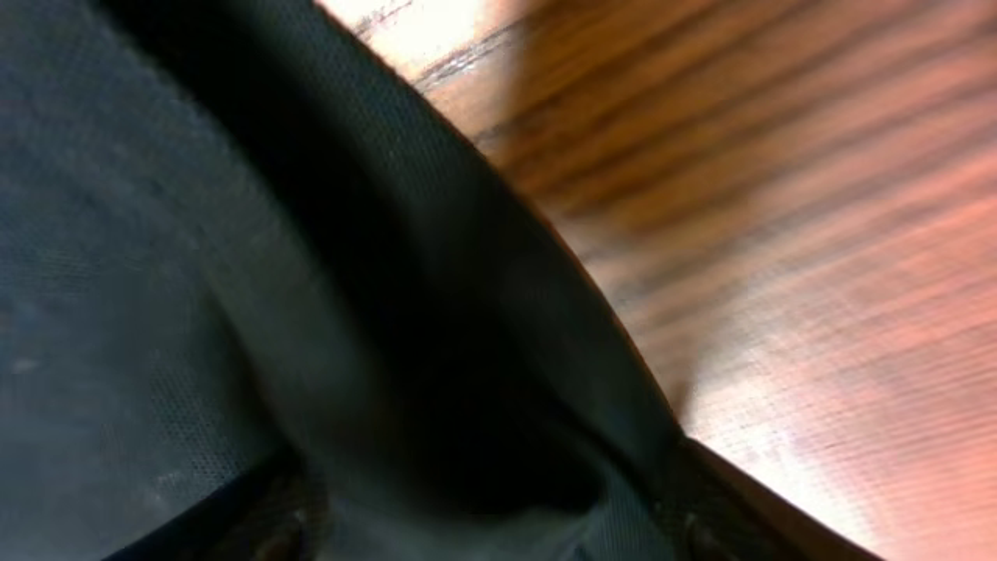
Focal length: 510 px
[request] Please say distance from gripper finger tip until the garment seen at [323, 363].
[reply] 0.037 m
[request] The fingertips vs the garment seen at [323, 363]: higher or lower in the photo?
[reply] lower
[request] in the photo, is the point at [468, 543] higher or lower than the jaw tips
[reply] lower
